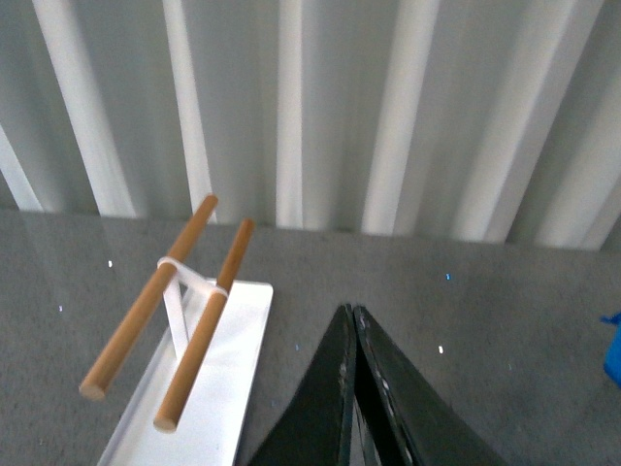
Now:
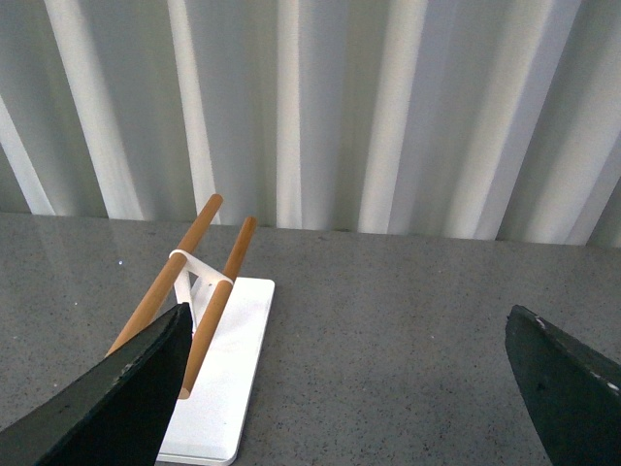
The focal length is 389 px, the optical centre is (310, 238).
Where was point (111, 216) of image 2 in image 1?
[101, 214]
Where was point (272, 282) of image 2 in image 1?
[270, 288]
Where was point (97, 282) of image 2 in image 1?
[85, 286]
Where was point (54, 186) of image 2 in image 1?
[42, 182]
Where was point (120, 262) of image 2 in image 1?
[110, 264]
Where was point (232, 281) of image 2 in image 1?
[226, 291]
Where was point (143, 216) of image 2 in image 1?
[135, 214]
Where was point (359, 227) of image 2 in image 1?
[362, 228]
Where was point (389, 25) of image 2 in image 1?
[399, 14]
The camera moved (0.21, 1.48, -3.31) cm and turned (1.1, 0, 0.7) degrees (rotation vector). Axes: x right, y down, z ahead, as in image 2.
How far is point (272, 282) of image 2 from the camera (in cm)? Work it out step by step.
In image 1: (270, 288)
Lens distortion: small
Corrected for the turn = (270, 288) rotated by (-1.1, 0, -0.7) degrees = (271, 296)
Shift in y = 296 - 282 = 14 px
Pixels from centre = 296 - 238 = 58 px
Depth = (focal length * move down - pixels from centre * move ahead) / shift = (389 * 1.48 - 58 * (-3.31)) / 14 = (575.72 - (-191.98)) / 14 = 767.7 / 14 = 54.8 cm
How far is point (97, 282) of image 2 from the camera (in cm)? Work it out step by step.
In image 1: (85, 286)
Lens distortion: small
Corrected for the turn = (85, 286) rotated by (-1.1, 0, -0.7) degrees = (85, 296)
Shift in y = 296 - 282 = 14 px
Pixels from centre = 296 - 238 = 58 px
Depth = (focal length * move down - pixels from centre * move ahead) / shift = (389 * 1.48 - 58 * (-3.31)) / 14 = (575.72 - (-191.98)) / 14 = 767.7 / 14 = 54.8 cm
